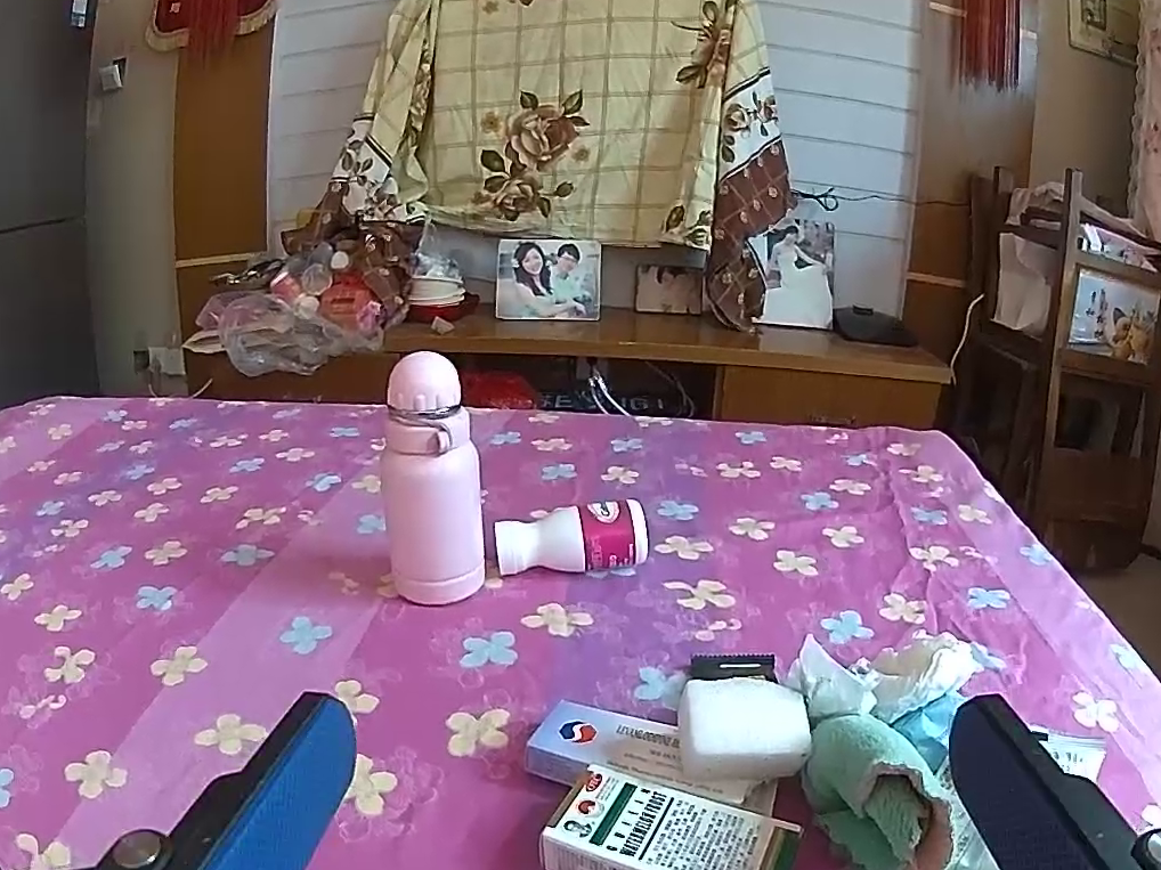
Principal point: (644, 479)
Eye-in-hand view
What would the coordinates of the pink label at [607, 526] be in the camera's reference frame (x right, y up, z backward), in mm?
(-29, -19, -500)

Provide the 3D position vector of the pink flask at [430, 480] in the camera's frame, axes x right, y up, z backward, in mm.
(-137, 12, -430)

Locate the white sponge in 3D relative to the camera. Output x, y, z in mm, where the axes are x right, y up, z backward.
(42, -103, -304)

